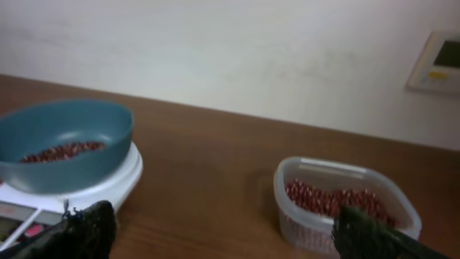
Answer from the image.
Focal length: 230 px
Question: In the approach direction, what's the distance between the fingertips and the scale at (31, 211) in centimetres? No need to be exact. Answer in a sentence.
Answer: The axial distance from the jaws to the scale at (31, 211) is 13cm.

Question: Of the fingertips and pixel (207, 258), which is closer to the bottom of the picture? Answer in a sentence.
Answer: Pixel (207, 258) is closer to the bottom edge than the fingertips.

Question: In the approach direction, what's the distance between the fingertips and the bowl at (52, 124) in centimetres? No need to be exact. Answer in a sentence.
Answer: The axial distance from the jaws to the bowl at (52, 124) is 25cm.

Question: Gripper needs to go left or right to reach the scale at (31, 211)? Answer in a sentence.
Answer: Aligning the TCP with the scale at (31, 211) requires a shift to the left.

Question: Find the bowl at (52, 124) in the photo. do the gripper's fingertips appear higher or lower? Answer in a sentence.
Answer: In the photo, the gripper's fingertips appear lower than the bowl at (52, 124).

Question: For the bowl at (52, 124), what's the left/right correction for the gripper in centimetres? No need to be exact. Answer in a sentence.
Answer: The left-right offset of the bowl at (52, 124) with respect to the end effector is 27cm to the left.

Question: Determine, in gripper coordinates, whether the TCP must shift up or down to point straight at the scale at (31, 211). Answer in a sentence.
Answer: For pointing at the scale at (31, 211), the required vertical shift in the tool frame is down.

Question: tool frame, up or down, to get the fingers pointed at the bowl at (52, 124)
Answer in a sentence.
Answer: In the end effector's frame, the vertical direction toward the bowl at (52, 124) is down.

